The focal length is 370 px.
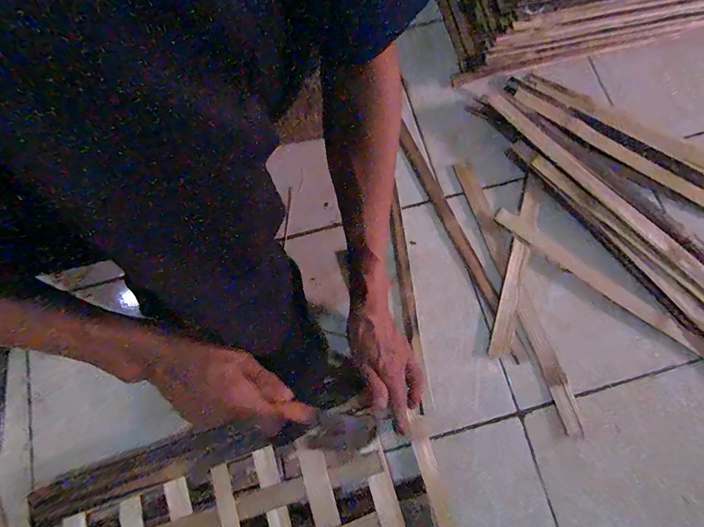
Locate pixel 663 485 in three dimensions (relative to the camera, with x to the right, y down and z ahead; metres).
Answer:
(0.360, 0.255, 0.437)

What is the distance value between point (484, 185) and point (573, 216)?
0.13 m

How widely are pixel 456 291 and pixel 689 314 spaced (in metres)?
0.29

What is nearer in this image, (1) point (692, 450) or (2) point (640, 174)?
(1) point (692, 450)

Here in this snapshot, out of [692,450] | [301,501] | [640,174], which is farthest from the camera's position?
[640,174]

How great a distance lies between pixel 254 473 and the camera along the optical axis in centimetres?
40.8

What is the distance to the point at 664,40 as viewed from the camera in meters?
0.55

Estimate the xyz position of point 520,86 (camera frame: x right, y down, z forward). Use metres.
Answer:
(0.250, -0.262, 0.543)

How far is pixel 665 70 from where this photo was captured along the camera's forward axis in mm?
568

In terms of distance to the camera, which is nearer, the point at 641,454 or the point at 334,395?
the point at 334,395

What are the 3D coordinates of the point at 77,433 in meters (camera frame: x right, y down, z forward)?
(-0.340, 0.211, 0.468)

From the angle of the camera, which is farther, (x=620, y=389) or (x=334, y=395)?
(x=620, y=389)

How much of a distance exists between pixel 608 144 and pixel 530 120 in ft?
0.36

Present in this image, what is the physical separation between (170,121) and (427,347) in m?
0.38

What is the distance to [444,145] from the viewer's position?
1.803 feet

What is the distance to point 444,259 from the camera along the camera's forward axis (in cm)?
51.6

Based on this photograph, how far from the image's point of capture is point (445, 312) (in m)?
0.49

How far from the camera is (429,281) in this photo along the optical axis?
504 millimetres

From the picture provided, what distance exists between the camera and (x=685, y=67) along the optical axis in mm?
546

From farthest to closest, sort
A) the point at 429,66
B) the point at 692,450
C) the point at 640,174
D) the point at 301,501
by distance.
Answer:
1. the point at 429,66
2. the point at 640,174
3. the point at 692,450
4. the point at 301,501

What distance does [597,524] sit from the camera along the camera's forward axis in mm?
441

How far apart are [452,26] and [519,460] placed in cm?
61.2

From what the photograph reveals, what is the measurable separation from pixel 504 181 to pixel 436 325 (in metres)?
0.23
